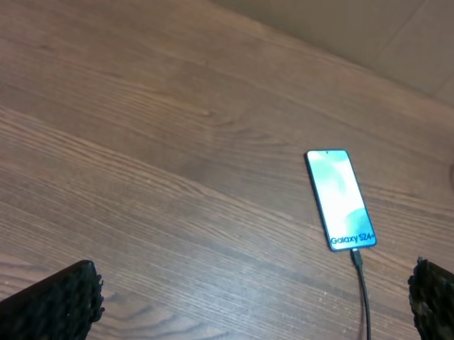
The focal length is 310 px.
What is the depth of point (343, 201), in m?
0.458
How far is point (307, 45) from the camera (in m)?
0.612
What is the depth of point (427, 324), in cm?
8.8
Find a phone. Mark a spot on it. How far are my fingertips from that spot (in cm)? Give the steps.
Where the fingertips would meet: at (244, 279), depth: about 9.5 cm
Phone: at (342, 208), depth: about 45.2 cm
Ahead = object depth - fingertip depth = 45.2 - 9.5 = 35.7 cm
Right of the fingertips: about 14.1 cm
Down from the fingertips: about 2.2 cm
Straight-line distance = sqrt(ahead^2 + right^2 + down^2) = sqrt(35.7^2 + 14.1^2 + 2.2^2) = 38.4 cm
